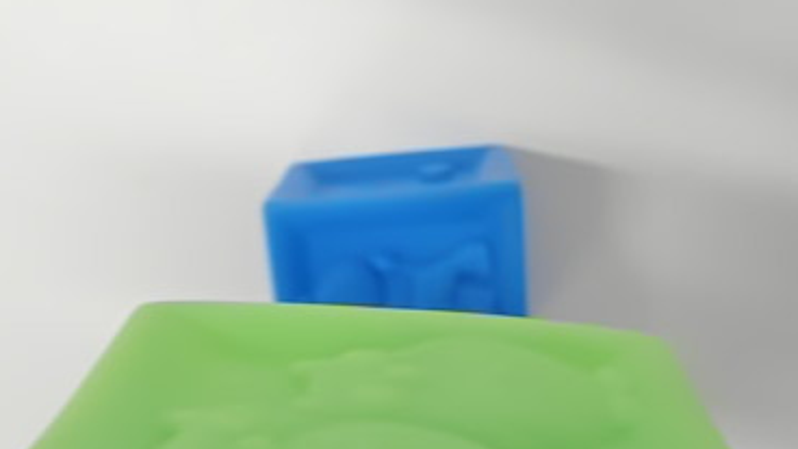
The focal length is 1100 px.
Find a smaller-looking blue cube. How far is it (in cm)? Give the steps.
Position in the image: (400, 231)
Edges: (267, 229), (523, 229)
Span in the image = 523 - 267 = 256 px
Real span: about 5.3 cm
Depth = focal length * real span / span in the image = 1100 * 5.3 / 256 = 22.8 cm
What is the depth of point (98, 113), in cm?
27.2
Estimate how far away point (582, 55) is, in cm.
26.6
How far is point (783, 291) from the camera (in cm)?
28.2
